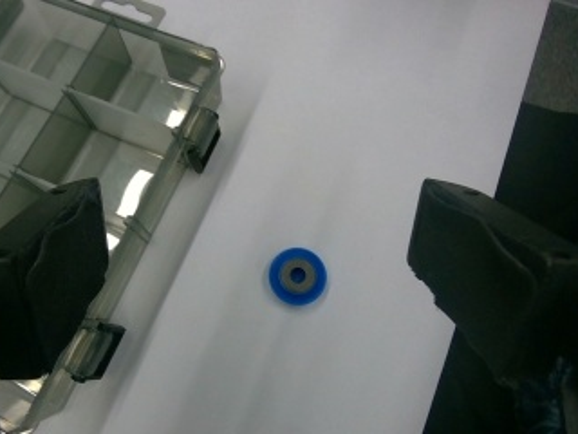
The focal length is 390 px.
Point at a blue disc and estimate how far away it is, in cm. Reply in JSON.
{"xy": [298, 270], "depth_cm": 20.3}
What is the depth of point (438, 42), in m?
0.242
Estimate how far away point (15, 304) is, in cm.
6.5
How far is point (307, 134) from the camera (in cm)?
22.9
